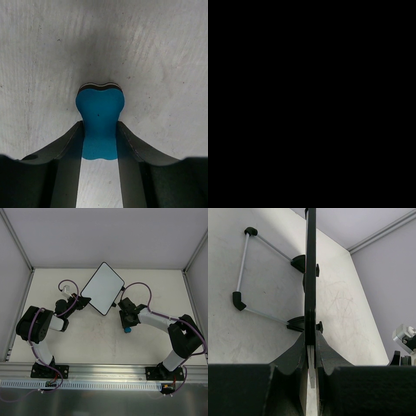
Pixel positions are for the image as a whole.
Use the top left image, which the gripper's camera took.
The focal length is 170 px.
> What is the distance that the fingertips are from the eraser seen at (x=100, y=117)? [meters]
0.010
